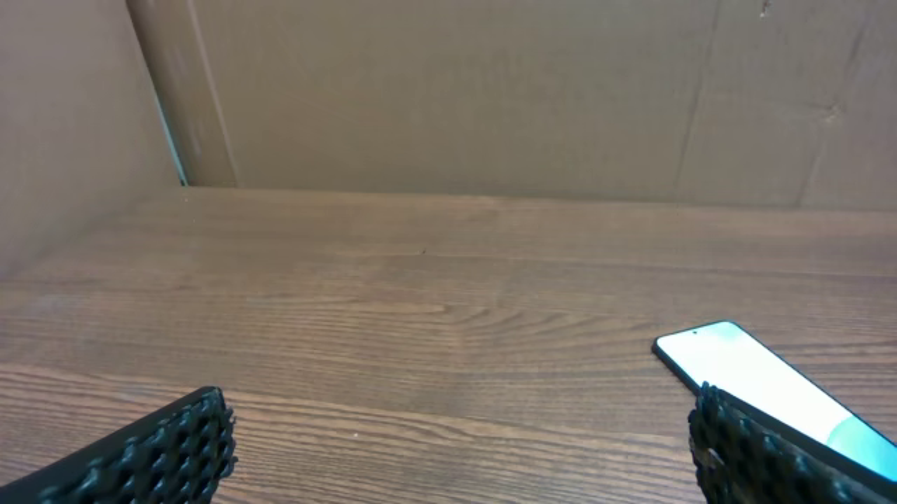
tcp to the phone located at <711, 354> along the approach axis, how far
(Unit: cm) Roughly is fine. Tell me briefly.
Approximately 19 cm.
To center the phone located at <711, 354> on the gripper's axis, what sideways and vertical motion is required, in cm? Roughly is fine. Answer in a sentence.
It's 19 cm to the right and 14 cm down in the gripper's frame.
